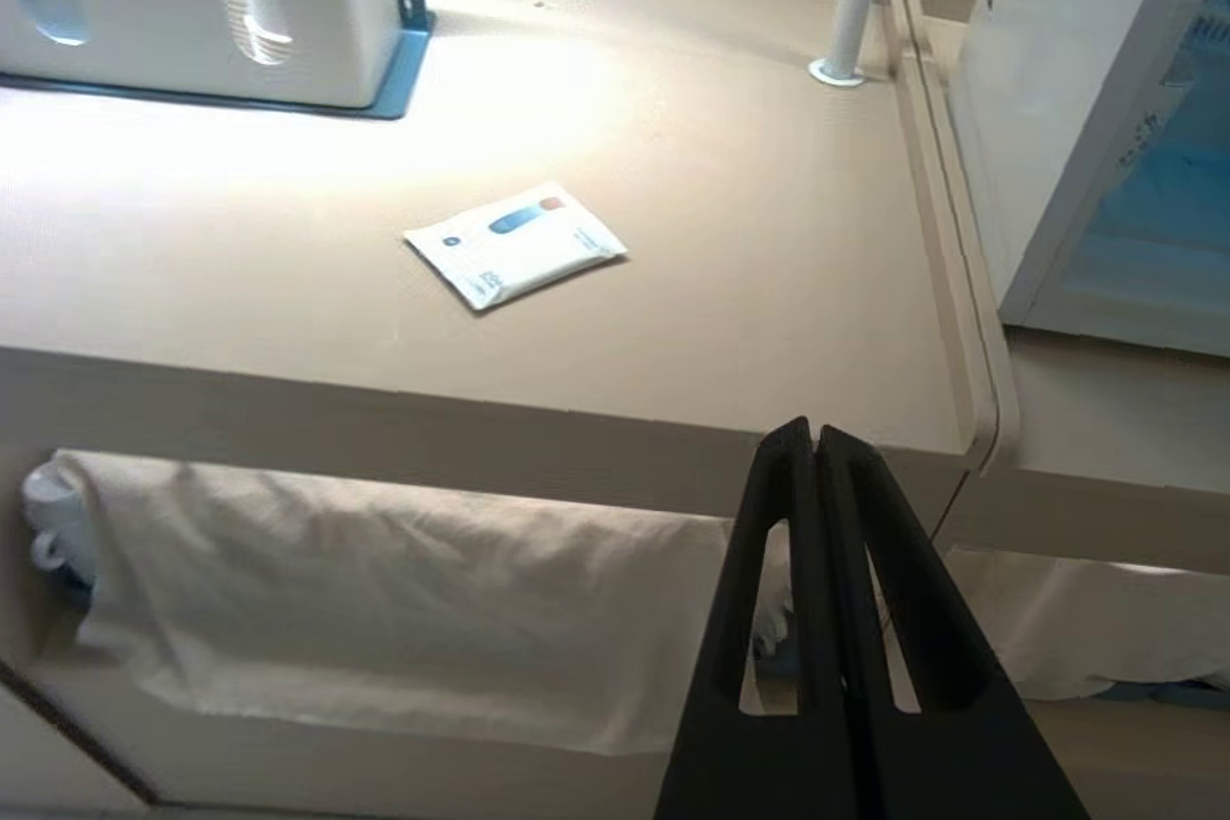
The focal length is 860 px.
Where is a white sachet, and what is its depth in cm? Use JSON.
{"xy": [522, 241], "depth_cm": 60.8}
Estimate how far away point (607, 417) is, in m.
0.53
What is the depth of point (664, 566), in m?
0.84
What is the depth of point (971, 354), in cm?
56.8
